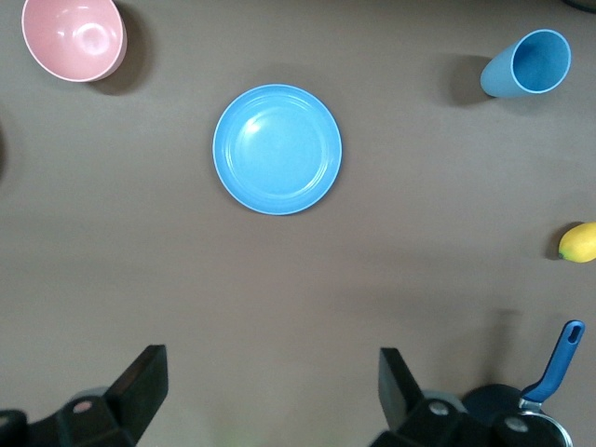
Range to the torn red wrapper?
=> Torn red wrapper not found
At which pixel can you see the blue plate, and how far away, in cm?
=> (277, 149), 57.3 cm
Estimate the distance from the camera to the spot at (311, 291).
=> 62.2 cm
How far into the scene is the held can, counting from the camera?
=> Can't see any held can
